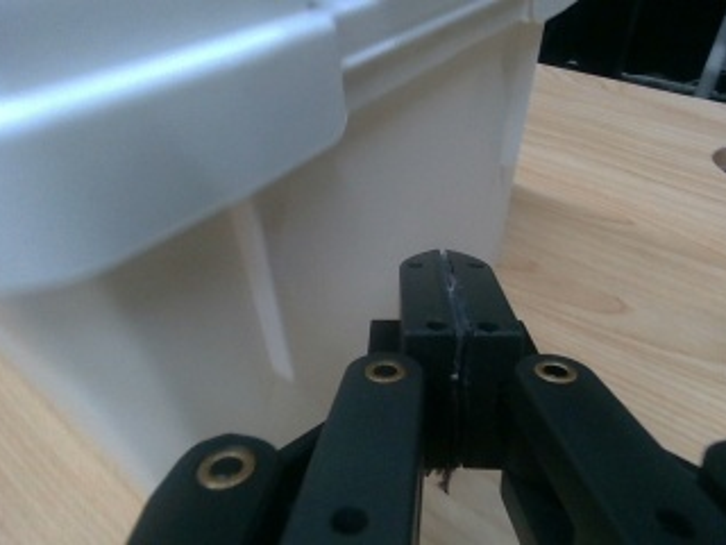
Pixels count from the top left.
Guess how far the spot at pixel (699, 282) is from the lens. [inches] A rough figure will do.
8 inches

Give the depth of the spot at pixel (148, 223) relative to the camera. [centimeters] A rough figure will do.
5 centimeters

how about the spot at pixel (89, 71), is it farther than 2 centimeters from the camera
yes

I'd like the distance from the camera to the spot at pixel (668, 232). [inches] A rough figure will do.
9 inches

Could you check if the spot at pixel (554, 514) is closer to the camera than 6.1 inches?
yes

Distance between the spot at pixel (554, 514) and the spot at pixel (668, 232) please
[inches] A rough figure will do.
9 inches

